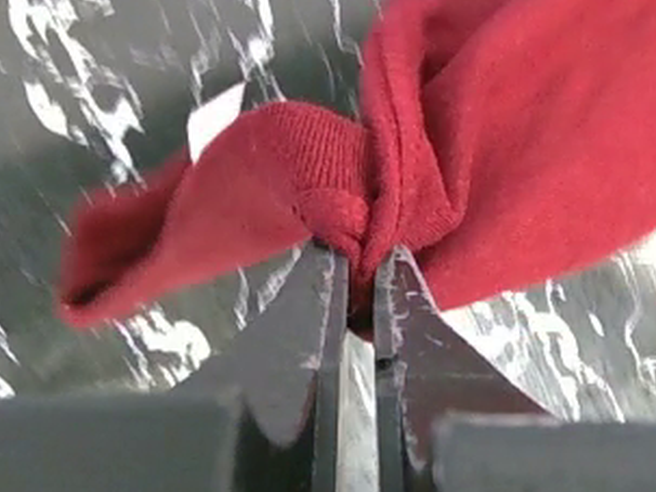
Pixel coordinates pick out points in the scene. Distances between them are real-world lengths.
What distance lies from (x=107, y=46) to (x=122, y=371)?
6.76 inches

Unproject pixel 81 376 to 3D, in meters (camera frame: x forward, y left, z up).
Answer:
(0.444, 0.125, -0.065)

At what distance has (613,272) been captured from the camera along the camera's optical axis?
48.4 cm

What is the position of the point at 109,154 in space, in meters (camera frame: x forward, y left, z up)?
(0.451, 0.115, 0.049)

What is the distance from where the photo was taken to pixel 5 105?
44.6 centimetres

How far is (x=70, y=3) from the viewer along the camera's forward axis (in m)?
0.45

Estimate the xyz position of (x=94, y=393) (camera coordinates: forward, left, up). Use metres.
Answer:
(0.445, 0.118, -0.074)

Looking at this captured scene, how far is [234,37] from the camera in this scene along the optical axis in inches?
18.25

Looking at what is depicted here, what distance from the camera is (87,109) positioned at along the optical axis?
0.45 metres

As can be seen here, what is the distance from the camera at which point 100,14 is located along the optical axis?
455 mm

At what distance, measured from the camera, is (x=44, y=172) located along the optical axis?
44.7cm

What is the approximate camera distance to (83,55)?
45.2 centimetres

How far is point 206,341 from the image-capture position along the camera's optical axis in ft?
1.49

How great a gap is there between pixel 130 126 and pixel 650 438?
441 millimetres
